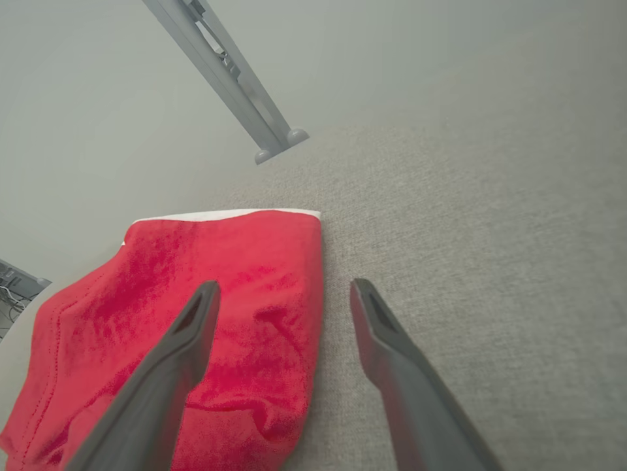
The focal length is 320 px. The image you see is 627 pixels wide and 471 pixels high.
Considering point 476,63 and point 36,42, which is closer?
point 476,63

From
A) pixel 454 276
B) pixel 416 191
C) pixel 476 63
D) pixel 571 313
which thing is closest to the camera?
pixel 571 313

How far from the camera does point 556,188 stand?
0.458 feet

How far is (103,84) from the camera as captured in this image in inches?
21.36

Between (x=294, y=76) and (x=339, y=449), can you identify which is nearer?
(x=339, y=449)

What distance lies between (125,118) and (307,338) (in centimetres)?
64.0

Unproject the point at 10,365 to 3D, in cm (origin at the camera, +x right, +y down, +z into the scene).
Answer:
(-37.3, 15.9, 34.2)

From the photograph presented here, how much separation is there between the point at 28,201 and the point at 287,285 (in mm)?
895

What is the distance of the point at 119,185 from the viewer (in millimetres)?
702

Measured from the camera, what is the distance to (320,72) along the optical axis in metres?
0.546

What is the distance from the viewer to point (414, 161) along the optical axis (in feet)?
0.641

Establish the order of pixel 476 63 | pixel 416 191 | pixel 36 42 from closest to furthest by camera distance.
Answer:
pixel 416 191 < pixel 476 63 < pixel 36 42

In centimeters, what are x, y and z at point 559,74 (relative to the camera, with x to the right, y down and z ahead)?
(12.8, -8.4, 18.3)

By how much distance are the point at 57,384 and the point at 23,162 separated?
0.757 metres

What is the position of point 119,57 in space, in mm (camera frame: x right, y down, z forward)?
(-318, -291, 514)

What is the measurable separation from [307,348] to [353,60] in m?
0.518

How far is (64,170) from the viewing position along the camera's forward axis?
2.180 feet

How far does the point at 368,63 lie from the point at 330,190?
40.5 cm

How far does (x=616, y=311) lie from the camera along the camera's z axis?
4.06 inches

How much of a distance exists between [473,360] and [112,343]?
15.4 centimetres

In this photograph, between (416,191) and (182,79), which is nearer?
(416,191)

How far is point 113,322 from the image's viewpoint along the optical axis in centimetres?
14.6

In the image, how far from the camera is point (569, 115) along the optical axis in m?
0.161
